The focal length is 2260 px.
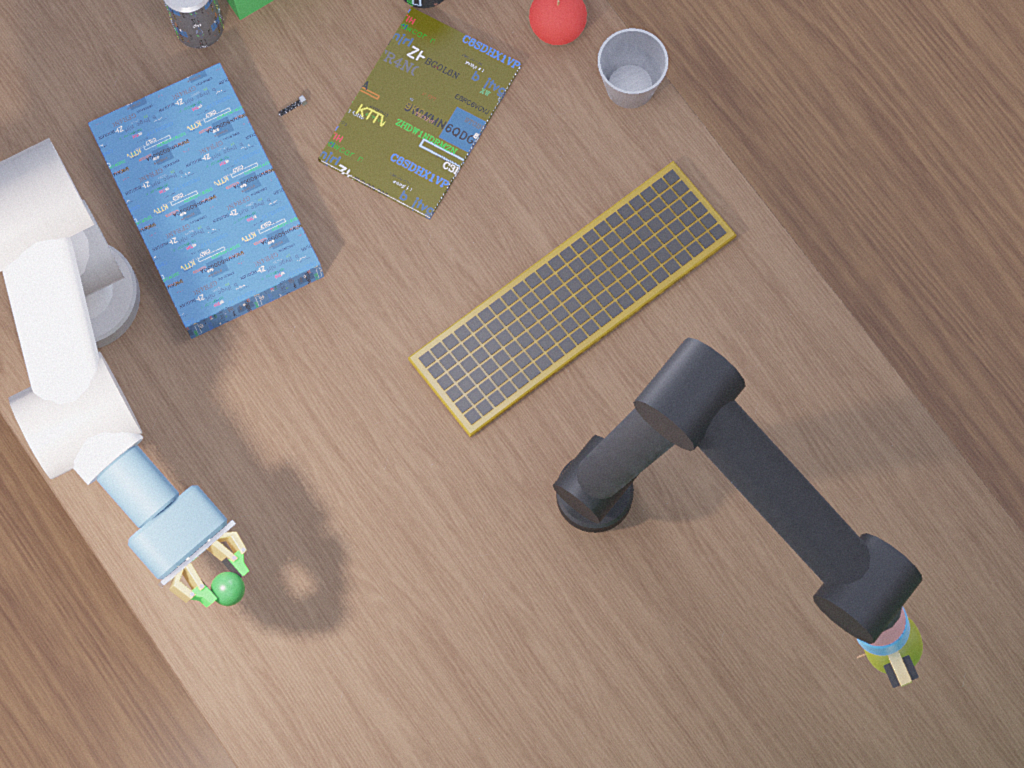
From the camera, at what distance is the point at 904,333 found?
3.712m

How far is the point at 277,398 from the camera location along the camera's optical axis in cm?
287.3

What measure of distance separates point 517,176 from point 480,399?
1.017ft

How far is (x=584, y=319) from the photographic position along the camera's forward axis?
2.879 metres

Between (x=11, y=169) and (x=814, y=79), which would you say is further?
(x=814, y=79)

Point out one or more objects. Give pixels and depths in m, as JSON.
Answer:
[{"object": "cup", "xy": [632, 66], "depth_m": 2.985}, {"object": "keyboard", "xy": [571, 298], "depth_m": 2.887}]

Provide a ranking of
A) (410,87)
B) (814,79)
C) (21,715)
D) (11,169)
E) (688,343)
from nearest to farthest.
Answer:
(688,343)
(11,169)
(410,87)
(21,715)
(814,79)

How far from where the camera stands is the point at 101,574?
361.8 cm

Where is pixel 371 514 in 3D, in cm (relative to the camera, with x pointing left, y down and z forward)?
(17.6, 16.4, 283.2)

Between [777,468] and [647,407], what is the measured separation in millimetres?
139

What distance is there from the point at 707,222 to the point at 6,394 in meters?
0.924

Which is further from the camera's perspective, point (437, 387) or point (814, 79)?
point (814, 79)

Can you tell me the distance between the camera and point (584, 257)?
2901mm

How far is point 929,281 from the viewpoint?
3.735 meters

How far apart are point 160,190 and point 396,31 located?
38.3 cm

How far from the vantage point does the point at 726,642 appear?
9.136ft

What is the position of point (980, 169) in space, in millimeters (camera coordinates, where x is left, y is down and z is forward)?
(-786, -360, 3787)

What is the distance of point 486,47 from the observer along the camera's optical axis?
2.986 meters
